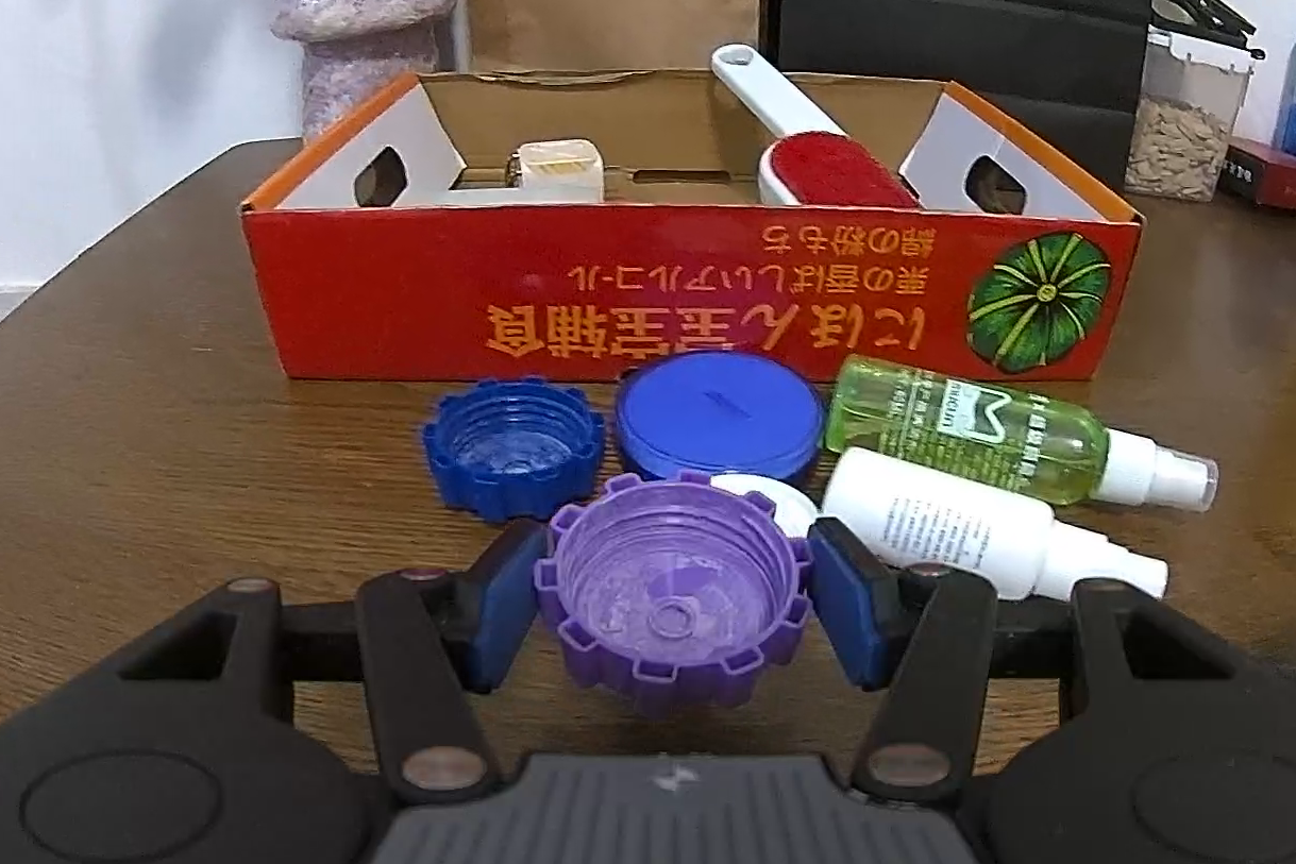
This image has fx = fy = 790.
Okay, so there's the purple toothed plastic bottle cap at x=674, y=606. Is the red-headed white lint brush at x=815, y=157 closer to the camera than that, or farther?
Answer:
farther
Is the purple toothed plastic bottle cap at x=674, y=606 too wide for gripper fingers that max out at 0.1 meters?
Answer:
no
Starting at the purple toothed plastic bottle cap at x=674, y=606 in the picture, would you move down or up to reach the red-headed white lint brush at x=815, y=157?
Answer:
up
